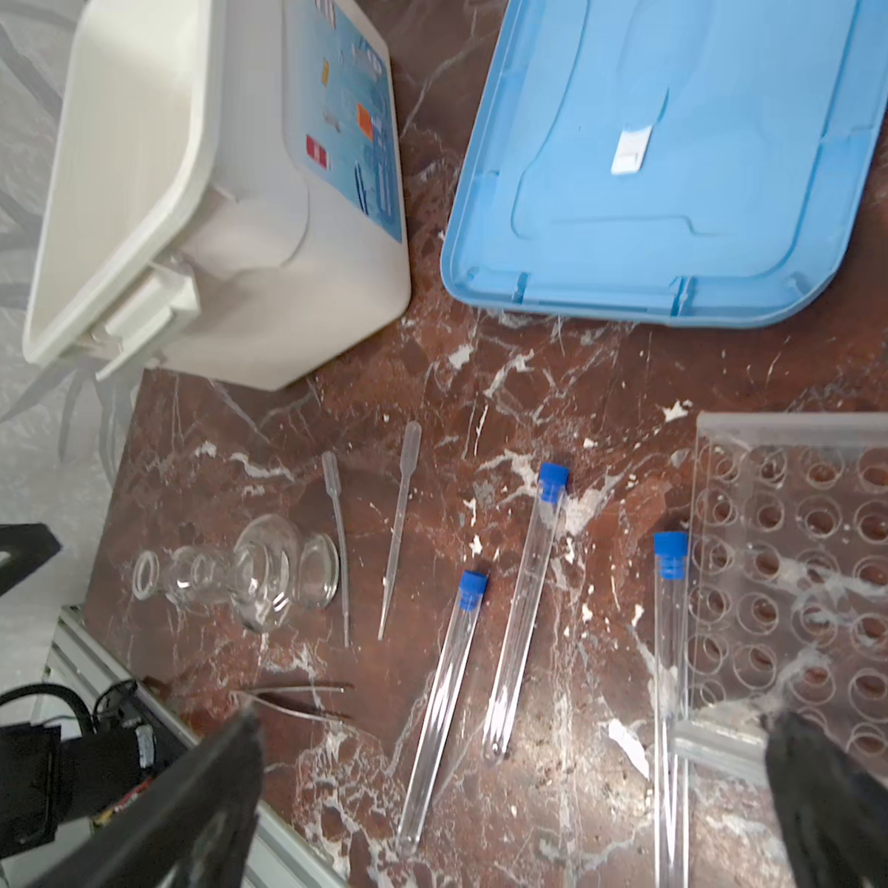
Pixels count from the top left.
For someone standing across from the camera and looking straight back at it, is the blue lid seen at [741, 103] to the right or left of the blue cap seen at [475, 584]?
left
Using the usual image convention with the origin at the top-left corner, which has a greater row index: the blue cap seen at [475, 584] or the blue lid?
the blue cap
If you numbered the blue lid and the blue cap seen at [475, 584] from left to right, which would get number 1: the blue lid or the blue cap seen at [475, 584]?
the blue cap
Sweeping a ruler's edge bottom-to-top across the picture, which object does it meet first, the blue cap seen at [475, 584] or the blue lid?
the blue cap
